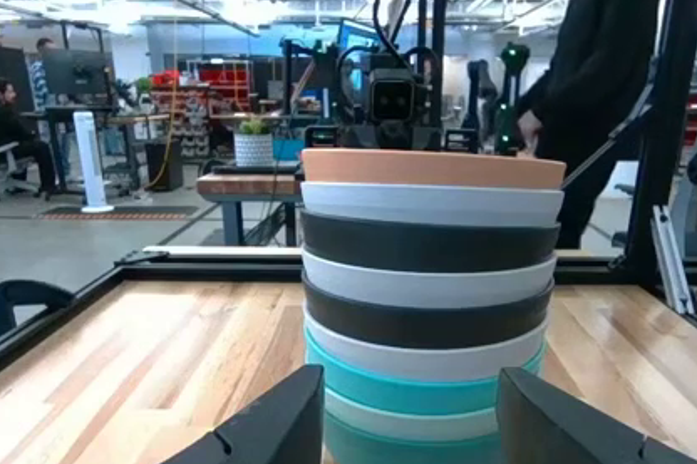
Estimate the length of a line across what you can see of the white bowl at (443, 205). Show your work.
True size: about 12.6 cm
Opposite edges: (303, 200), (558, 209)
Size in the image = sqrt((558 - 303)^2 + (209 - 200)^2) = 255 px
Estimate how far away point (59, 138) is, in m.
5.44
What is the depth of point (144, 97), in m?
5.31
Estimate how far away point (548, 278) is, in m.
0.29
